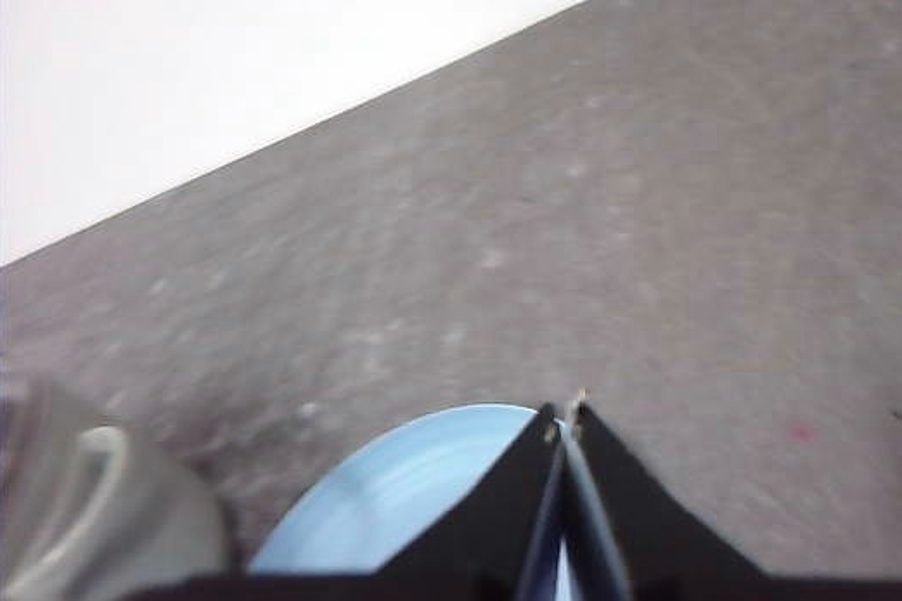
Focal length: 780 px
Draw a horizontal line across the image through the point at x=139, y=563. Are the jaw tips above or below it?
above
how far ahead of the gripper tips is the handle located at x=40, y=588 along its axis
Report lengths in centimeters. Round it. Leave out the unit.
10
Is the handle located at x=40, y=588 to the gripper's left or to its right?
left
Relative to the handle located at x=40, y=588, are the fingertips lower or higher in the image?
higher
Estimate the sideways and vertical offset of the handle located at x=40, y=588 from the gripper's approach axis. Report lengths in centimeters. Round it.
left 18, then down 13
